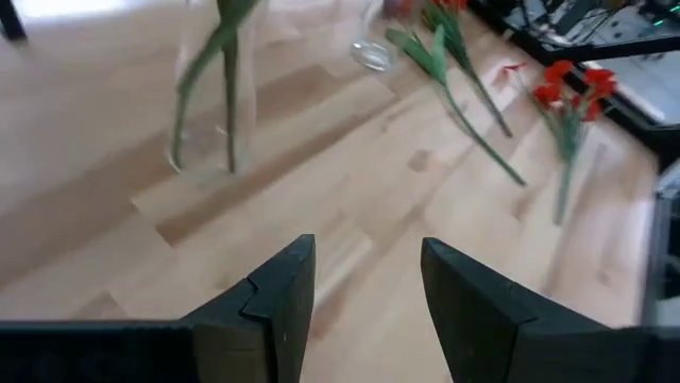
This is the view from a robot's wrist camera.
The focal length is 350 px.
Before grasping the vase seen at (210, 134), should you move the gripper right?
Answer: no
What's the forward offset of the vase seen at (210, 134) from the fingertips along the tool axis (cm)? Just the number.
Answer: 17.3
